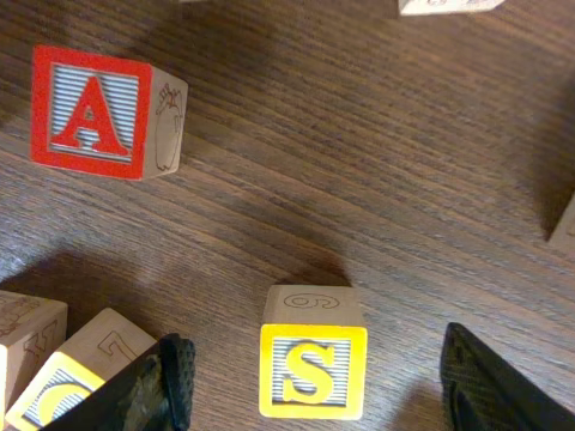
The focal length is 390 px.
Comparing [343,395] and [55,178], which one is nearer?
[343,395]

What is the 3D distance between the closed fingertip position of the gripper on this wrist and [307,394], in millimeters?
27

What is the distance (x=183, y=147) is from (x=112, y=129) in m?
0.033

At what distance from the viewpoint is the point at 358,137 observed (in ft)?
0.434

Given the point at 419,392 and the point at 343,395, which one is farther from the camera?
the point at 419,392

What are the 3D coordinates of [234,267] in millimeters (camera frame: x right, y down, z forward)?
(-19, 19, 143)

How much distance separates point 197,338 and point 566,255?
13.9cm

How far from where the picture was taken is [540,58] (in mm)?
125

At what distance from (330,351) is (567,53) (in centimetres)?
12.4

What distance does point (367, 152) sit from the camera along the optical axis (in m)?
0.133

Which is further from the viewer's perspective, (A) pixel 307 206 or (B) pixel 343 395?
(A) pixel 307 206

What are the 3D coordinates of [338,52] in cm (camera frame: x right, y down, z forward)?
(1.7, -5.4, 12.8)

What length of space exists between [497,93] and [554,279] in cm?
7.1

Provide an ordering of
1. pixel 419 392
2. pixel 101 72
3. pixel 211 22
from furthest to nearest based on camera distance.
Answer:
pixel 419 392 > pixel 211 22 > pixel 101 72

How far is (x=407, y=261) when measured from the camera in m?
0.139

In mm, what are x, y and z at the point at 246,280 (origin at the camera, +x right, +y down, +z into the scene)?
(-15, 24, 143)

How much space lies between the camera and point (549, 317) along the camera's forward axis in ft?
0.461

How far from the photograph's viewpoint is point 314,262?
141mm

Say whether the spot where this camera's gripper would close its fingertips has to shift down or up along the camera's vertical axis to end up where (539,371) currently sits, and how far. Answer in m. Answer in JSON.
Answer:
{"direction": "down", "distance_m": 0.027}

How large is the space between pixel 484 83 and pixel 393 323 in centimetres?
9.1

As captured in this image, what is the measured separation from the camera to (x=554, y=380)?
0.476 ft

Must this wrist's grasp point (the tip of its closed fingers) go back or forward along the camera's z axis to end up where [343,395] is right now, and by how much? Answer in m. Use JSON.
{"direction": "forward", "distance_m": 0.019}

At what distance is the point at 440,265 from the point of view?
0.139 m

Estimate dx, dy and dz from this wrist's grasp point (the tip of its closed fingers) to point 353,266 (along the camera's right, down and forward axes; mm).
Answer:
(21, -15, 45)

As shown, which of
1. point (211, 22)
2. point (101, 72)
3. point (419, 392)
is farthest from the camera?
point (419, 392)

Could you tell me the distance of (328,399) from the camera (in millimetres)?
114

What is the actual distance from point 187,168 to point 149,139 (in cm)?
2.9
